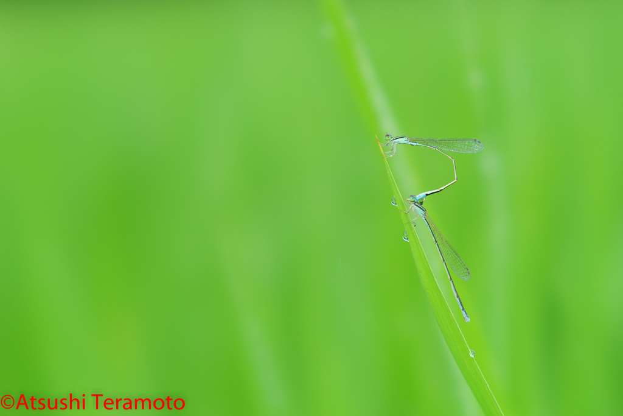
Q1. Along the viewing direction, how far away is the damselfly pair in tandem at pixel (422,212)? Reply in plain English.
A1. Maybe 10.1 cm.

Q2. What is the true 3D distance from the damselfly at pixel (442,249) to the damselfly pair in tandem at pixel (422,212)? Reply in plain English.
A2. I'd say 0.9 cm.

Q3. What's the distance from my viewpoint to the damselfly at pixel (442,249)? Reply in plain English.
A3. Somewhere near 9.8 cm.

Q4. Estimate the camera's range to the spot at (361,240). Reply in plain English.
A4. The camera is 10.4 cm from the spot at (361,240).

